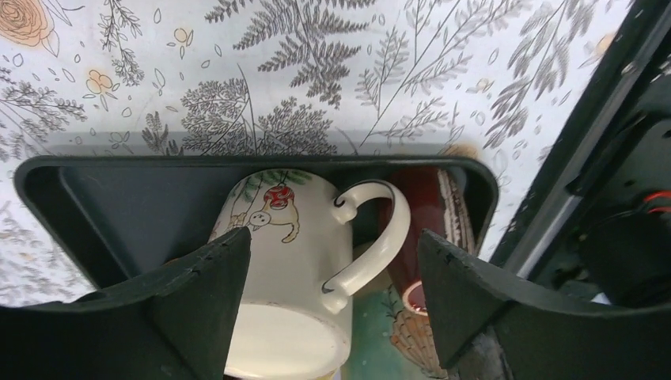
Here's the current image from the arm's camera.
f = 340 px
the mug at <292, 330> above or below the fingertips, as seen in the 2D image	below
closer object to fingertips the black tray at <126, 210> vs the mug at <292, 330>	mug
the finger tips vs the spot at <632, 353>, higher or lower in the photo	higher
